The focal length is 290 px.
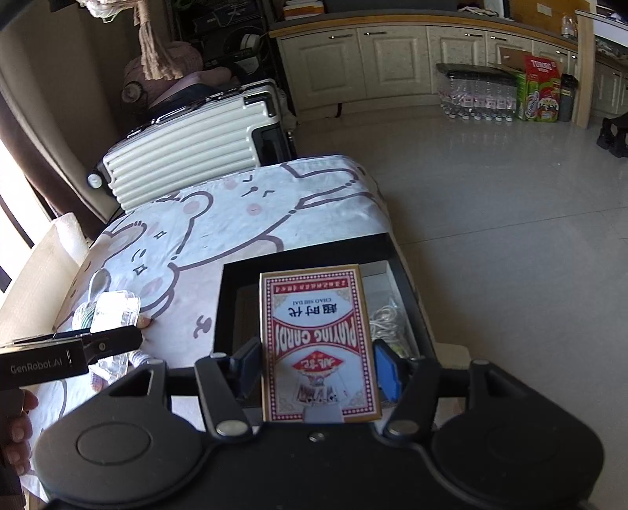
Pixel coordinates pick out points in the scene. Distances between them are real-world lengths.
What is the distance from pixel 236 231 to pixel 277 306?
0.39 m

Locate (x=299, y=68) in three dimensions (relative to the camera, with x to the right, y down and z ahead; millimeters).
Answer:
(-97, -952, 1127)

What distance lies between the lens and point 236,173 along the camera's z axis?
2.053 ft

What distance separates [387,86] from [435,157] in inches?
24.24

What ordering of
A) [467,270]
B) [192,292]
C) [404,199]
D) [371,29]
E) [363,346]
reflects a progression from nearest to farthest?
[363,346], [192,292], [467,270], [404,199], [371,29]

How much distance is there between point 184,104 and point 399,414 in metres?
0.91

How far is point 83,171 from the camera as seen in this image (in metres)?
0.56

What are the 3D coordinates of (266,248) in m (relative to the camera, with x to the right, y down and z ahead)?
(-0.083, -0.037, 0.446)

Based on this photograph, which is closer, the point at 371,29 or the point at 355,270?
the point at 355,270

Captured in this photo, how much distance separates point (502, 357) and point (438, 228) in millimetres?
348

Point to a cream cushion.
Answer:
(43,259)

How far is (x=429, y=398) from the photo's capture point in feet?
0.22

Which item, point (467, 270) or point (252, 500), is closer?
point (252, 500)

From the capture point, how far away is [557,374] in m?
0.37

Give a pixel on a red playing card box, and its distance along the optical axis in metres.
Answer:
(319,341), 0.132 metres

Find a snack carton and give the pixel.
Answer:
[542,90]

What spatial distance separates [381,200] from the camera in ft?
1.91

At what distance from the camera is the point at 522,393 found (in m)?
0.07

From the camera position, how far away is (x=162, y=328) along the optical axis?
1.233ft

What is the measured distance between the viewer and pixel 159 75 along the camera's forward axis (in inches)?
15.72
